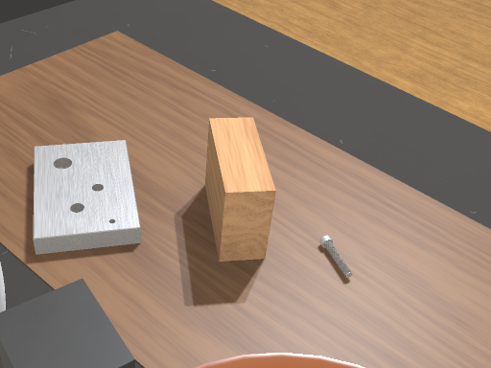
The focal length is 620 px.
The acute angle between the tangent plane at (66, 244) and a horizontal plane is 90 degrees.
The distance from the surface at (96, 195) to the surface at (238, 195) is 11 cm.
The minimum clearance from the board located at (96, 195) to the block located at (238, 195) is 5 cm.
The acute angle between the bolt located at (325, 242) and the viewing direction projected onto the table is 27 degrees.
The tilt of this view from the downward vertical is 50 degrees.
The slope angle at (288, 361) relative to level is 22 degrees.
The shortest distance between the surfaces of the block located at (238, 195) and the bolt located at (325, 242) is 4 cm.
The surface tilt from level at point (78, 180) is 0 degrees.
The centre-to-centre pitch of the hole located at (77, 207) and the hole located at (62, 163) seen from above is 5 cm.
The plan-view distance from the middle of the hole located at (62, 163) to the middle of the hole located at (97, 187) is 4 cm.
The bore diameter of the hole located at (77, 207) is 1 cm.
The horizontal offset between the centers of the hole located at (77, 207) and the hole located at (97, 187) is 2 cm.
